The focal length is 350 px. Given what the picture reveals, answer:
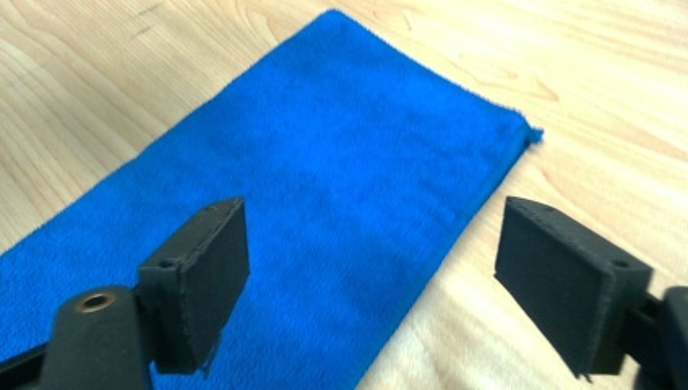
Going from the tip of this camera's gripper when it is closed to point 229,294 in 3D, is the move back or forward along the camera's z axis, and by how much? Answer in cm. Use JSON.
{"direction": "back", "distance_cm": 2.7}

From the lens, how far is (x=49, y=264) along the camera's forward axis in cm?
15.2

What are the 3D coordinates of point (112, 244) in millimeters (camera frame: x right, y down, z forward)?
(-104, 23, 158)

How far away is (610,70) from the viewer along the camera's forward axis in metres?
0.201

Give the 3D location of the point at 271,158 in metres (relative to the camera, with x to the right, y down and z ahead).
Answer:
(-0.036, -0.018, 0.180)

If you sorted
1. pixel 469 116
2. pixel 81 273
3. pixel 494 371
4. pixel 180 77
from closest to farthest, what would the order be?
pixel 494 371 < pixel 81 273 < pixel 469 116 < pixel 180 77

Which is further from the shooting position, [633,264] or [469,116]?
[469,116]

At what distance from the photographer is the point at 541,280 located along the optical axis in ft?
0.260

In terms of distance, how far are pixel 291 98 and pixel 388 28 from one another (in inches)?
3.48

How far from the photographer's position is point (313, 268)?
0.150 metres

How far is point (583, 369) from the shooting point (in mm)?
69

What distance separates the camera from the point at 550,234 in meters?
0.075

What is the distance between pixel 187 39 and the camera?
240 millimetres

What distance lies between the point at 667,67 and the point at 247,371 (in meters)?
0.269

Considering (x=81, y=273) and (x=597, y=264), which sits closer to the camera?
(x=597, y=264)

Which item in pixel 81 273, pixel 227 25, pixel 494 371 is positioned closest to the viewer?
pixel 494 371

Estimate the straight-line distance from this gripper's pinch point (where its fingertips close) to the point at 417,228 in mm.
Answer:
51

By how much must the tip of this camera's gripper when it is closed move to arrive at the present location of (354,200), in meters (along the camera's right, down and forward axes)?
(-0.004, -0.004, 0.054)

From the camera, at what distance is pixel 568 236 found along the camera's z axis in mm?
73

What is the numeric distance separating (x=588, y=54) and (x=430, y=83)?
0.332 ft

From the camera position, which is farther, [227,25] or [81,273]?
[227,25]

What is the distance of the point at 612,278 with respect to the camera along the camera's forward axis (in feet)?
0.202

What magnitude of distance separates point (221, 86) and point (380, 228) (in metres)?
0.133

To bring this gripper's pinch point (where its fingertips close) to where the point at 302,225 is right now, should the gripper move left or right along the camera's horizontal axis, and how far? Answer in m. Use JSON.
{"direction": "left", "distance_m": 0.027}

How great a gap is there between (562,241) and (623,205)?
119 millimetres

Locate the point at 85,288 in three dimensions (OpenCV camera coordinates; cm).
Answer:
(-10.8, 3.9, 14.7)

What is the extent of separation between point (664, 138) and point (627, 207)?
0.164 feet
